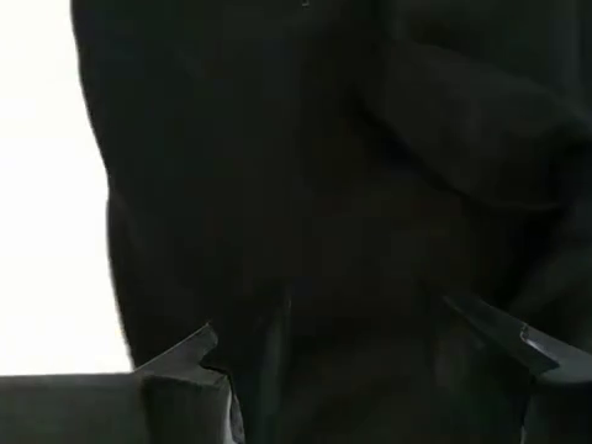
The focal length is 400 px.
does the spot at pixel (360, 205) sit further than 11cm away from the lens Yes
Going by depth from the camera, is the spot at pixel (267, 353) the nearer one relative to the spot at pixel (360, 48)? Yes
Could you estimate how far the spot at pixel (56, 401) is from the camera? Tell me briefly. From the viewpoint of this photo, the spot at pixel (56, 401) is 3.7cm away.
